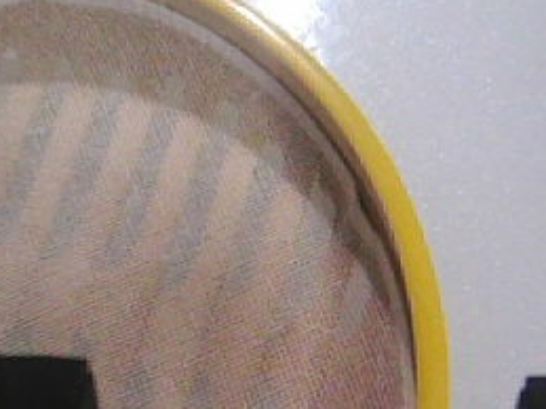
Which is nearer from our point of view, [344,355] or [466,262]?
[344,355]

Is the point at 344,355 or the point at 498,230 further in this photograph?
the point at 498,230

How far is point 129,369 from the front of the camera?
0.267 m

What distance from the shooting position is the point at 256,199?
0.898 feet

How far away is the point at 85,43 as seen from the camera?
284 mm

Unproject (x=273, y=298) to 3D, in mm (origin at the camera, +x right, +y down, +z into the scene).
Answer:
(0, 24, 266)

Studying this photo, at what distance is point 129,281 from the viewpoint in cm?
27.5

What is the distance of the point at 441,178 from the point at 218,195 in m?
0.068

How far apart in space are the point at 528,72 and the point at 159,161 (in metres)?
0.114

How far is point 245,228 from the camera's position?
272mm

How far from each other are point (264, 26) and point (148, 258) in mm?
70

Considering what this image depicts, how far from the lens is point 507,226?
293mm

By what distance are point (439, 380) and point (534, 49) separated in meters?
0.128

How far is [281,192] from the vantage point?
10.72 inches

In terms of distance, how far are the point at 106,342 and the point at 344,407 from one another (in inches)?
2.56

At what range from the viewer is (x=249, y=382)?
0.260m

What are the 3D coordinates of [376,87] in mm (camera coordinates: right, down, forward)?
(31, -35, 310)

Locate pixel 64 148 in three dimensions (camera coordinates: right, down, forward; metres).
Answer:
(-0.057, -0.015, 0.284)

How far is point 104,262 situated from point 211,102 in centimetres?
5.1

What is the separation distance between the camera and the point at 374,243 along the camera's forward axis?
25.4 cm

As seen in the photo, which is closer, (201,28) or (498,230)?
(201,28)
